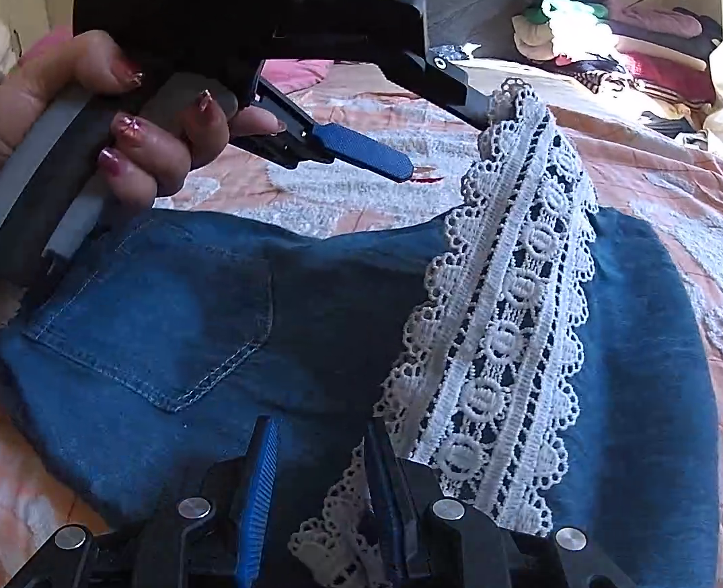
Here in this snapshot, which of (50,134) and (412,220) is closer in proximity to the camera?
(50,134)

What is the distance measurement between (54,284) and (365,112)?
0.480m

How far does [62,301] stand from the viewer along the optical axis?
16.4 cm

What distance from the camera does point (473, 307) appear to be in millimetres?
119

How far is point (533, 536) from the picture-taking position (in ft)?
0.222

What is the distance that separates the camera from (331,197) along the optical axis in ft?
1.026

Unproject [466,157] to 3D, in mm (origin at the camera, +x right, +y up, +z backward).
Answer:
(104, 134, -381)

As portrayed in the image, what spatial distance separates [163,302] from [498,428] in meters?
0.151

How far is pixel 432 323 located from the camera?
12.0 cm

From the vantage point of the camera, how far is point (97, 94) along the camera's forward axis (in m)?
0.107

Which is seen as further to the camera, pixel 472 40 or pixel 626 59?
pixel 472 40

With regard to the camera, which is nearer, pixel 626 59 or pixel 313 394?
pixel 313 394

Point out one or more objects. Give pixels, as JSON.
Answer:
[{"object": "white lace hem", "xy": [506, 315]}]

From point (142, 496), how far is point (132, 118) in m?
0.127

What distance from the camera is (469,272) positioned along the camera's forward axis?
0.123m

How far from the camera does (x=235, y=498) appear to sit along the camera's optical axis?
7.4 cm

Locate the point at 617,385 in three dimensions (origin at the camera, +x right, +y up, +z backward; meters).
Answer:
(0.107, -0.035, -0.144)

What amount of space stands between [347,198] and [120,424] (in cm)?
22.9
